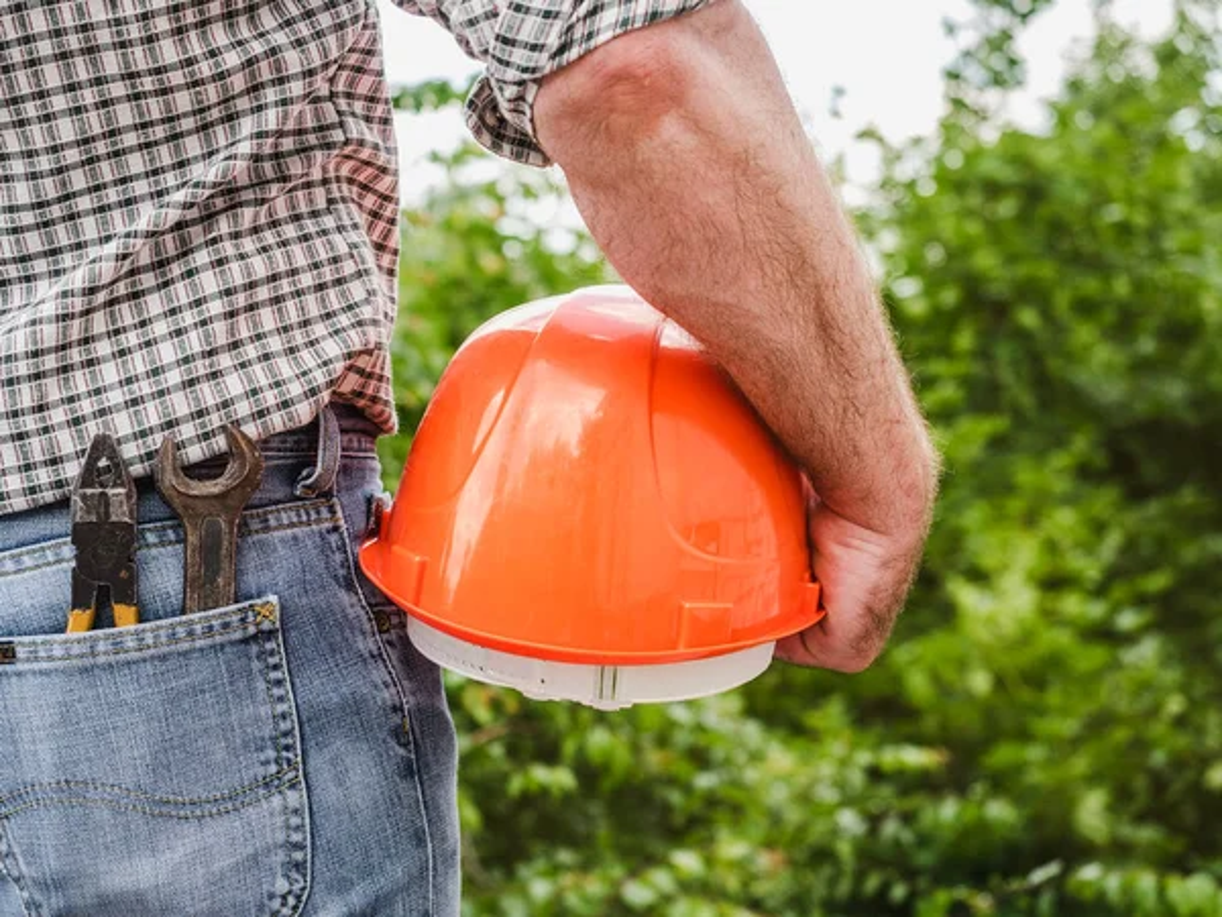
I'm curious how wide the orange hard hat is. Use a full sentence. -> Measured across, the orange hard hat comes to 21.1 cm.
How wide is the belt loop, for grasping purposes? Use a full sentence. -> The physical width of the belt loop comes out to 1.2 cm.
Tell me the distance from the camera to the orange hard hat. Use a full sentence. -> The distance between the lens and the orange hard hat is 97.0 cm.
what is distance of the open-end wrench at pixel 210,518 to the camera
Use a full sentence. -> The open-end wrench at pixel 210,518 is at a depth of 94.5 cm.
